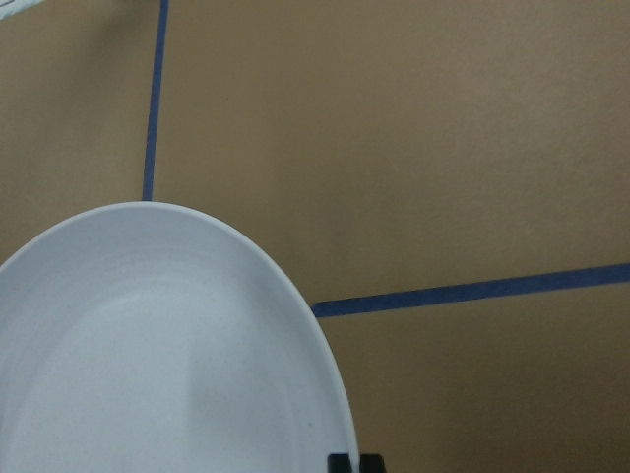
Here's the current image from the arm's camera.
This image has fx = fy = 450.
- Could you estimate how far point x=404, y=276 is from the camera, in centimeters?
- Estimated at 28.4cm.
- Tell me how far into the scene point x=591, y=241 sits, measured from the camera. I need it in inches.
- Roughly 10.0in.
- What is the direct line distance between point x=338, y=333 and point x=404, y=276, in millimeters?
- It comes to 55mm.
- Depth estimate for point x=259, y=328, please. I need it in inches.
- Roughly 8.7in from the viewpoint.
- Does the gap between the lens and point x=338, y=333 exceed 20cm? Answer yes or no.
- yes
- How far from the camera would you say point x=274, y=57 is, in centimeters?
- I'd say 38.1cm.
